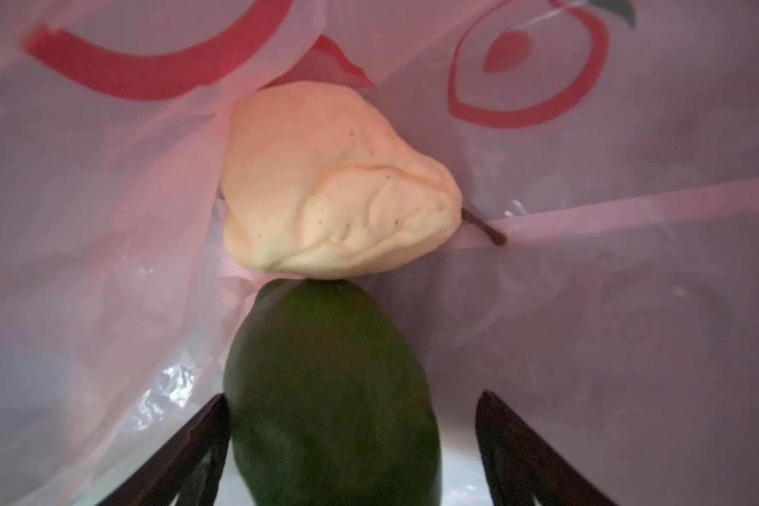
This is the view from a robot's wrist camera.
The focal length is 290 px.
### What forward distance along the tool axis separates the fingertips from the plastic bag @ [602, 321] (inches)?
0.6 inches.

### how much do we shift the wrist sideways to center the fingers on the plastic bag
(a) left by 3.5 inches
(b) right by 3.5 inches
b

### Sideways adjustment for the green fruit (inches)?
Left by 0.1 inches.

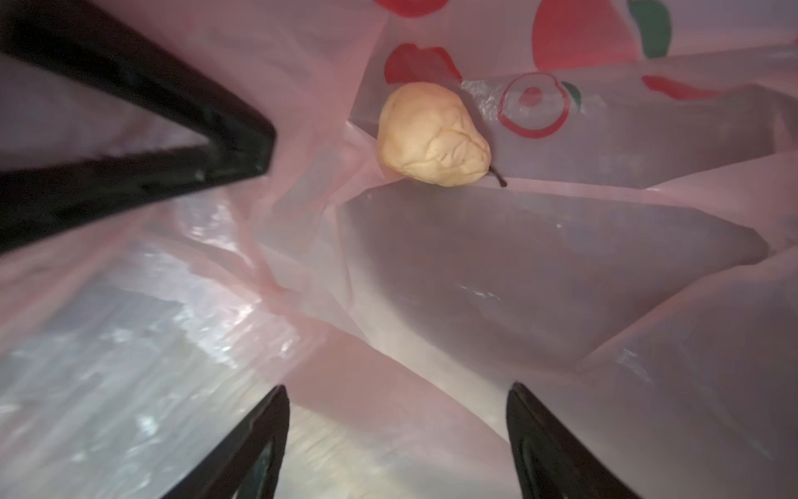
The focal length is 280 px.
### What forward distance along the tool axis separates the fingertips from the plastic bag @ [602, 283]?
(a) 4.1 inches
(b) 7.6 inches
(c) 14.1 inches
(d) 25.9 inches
a

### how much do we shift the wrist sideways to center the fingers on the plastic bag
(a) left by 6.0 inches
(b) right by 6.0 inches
b

